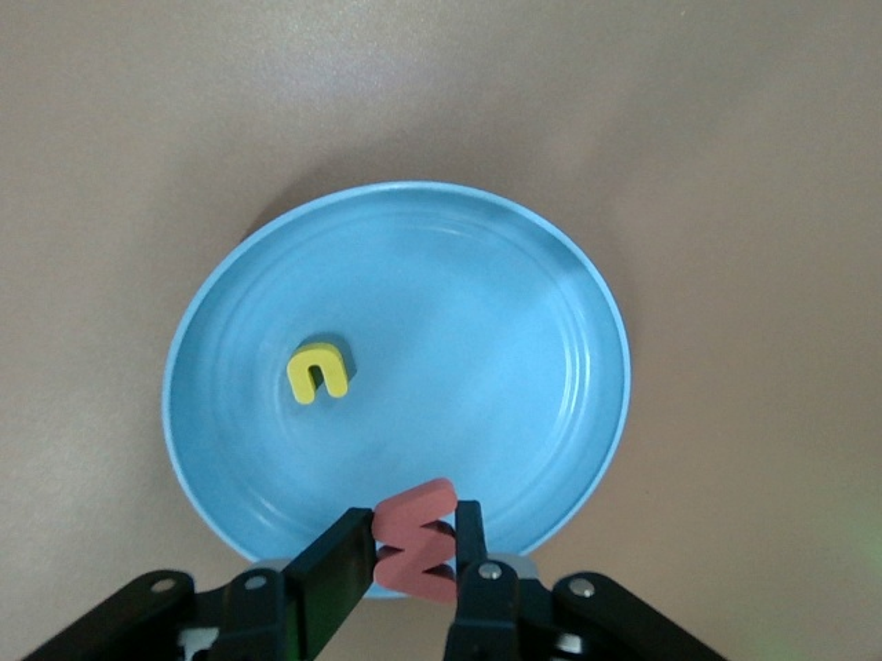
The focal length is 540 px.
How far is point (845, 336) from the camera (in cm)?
28.3
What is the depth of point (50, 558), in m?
0.249
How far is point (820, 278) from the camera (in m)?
0.266
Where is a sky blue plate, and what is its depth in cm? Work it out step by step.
Location: (476, 327)
Edge pixels: (166, 375), (629, 363)
Apparent size = sqrt((629 - 166)**2 + (375 - 363)**2) = 463 px
Actual size ~ 18.8 cm
Distance = focal length * actual size / apparent size = 540 * 18.8 / 463 = 21.9 cm
